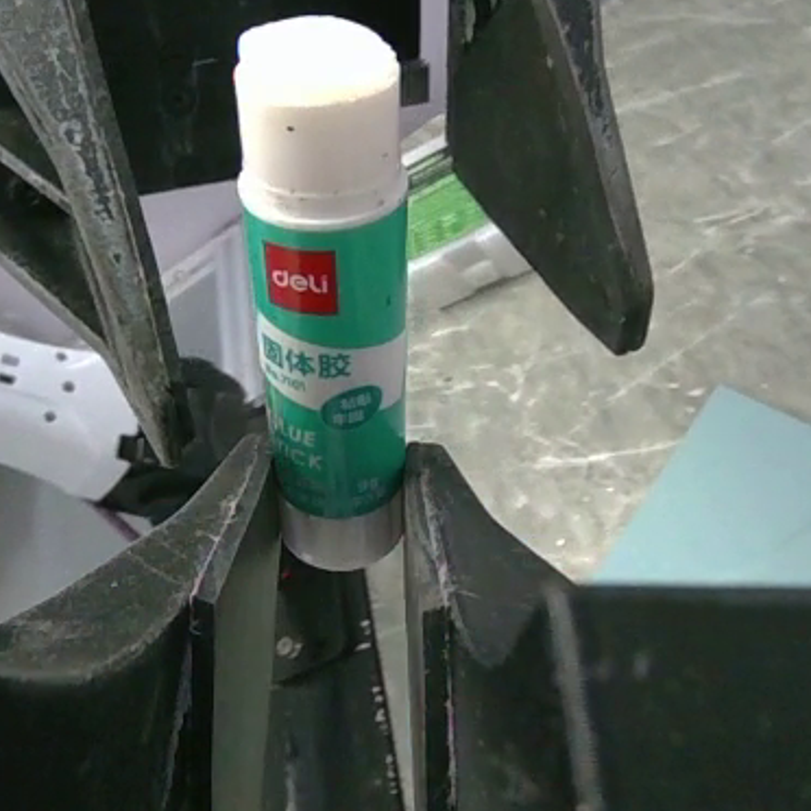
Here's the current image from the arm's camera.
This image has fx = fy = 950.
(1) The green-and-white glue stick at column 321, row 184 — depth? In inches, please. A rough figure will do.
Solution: 4 inches
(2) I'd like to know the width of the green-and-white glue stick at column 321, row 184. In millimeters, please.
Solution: 18 millimeters
